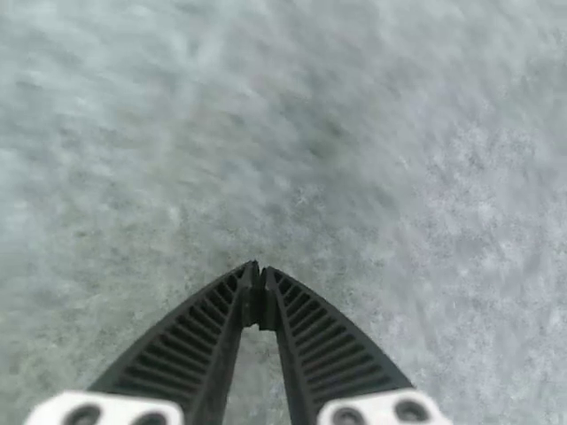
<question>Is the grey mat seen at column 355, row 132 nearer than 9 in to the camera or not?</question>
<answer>Yes</answer>
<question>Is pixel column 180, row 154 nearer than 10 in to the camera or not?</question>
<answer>Yes</answer>
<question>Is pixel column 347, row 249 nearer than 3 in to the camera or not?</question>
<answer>No</answer>
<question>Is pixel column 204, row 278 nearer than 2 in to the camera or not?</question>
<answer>No</answer>
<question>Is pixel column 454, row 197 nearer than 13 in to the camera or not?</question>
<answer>Yes</answer>
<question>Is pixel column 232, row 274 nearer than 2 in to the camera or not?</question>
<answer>No</answer>
